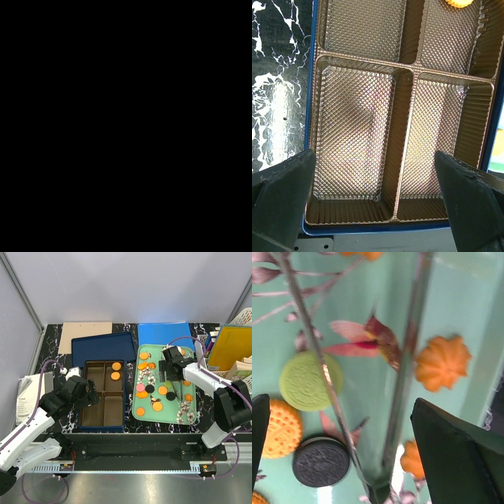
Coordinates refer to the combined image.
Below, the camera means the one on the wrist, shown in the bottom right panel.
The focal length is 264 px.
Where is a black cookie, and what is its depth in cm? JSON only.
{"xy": [320, 460], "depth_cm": 20.3}
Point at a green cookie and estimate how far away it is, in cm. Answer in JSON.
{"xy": [302, 381], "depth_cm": 18.4}
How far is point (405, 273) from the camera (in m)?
0.17
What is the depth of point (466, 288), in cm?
18.0
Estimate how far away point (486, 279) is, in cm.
17.9
